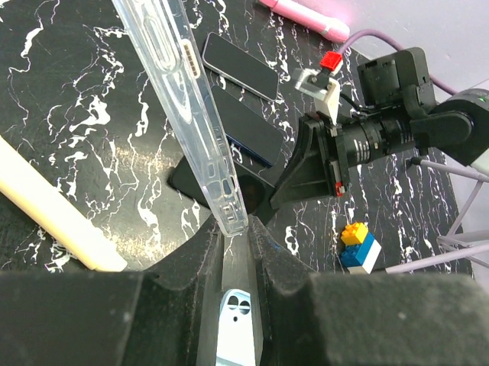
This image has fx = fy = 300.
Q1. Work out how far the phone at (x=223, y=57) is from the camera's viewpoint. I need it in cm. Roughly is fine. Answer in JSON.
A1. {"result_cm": 49}

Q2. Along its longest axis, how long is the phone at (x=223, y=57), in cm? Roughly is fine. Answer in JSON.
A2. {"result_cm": 15}

